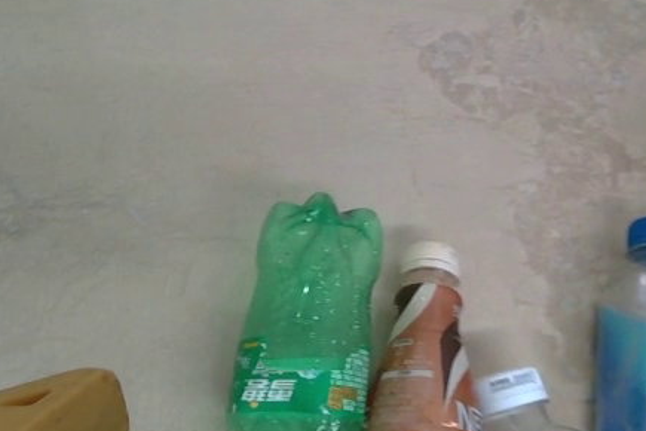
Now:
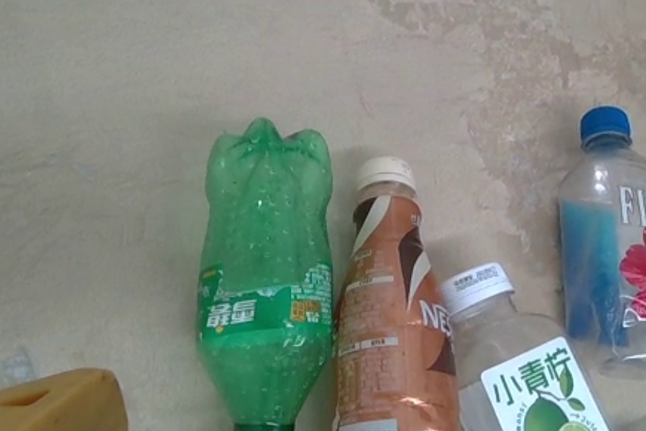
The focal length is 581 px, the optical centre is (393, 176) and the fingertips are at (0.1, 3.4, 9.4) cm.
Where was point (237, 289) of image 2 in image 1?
[278, 366]
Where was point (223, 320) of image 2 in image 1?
[259, 396]
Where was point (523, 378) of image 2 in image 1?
out of view
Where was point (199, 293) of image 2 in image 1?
[238, 362]
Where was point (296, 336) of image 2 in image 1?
[330, 424]
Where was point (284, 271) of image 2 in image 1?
[326, 353]
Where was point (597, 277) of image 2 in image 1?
[635, 396]
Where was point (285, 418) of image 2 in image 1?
out of view
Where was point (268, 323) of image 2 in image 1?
[304, 406]
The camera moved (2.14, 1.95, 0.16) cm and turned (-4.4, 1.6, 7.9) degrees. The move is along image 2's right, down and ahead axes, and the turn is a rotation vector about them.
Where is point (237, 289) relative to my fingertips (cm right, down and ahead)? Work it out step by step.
In image 1: (278, 366)
Lens distortion: small
With the camera's turn undone = (278, 366) rotated by (4.4, -1.6, -7.9) degrees = (288, 333)
Disparity in x = 288 - 237 = 51 px
Pixels from centre = 288 - 393 = -105 px
Depth = (focal length · move right - pixels from centre · move ahead) / disparity = (581 · 2.14 - (-105) · 0.16) / 51 = (1243.34 - (-16.8)) / 51 = 1260.14 / 51 = 24.7 cm
Right of the camera = (x - centre x) · depth / focal length = (237 - 393) · 24.7 / 581 = -6.6 cm
Down from the camera = (y - centre y) · depth / focal length = (289 - 176) · 24.7 / 581 = 4.8 cm
From the fingertips = (right, down, depth) - fingertips = (-6.6, 4.8, 24.7) - (0.1, 3.4, 9.4) = (-6.7, 1.4, 15.3) cm
If I closed now, would that point be between the fingertips? no
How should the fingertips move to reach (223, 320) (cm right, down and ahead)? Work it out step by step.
In image 1: (259, 396)
Lens distortion: small
With the camera's turn undone = (259, 396) rotated by (4.4, -1.6, -7.9) degrees = (274, 365)
Disparity in x = 274 - 223 = 51 px
Pixels from centre = 274 - 393 = -119 px
Depth = (focal length · move right - pixels from centre · move ahead) / disparity = (581 · 2.14 - (-119) · 0.16) / 51 = (1243.34 - (-19.04)) / 51 = 1262.38 / 51 = 24.8 cm
Right of the camera = (x - centre x) · depth / focal length = (223 - 393) · 24.8 / 581 = -7.3 cm
Down from the camera = (y - centre y) · depth / focal length = (320 - 176) · 24.8 / 581 = 6.1 cm
From the fingertips = (right, down, depth) - fingertips = (-7.3, 6.1, 24.8) - (0.1, 3.4, 9.4) = (-7.4, 2.7, 15.4) cm
If I closed now, would that point be between the fingertips? no
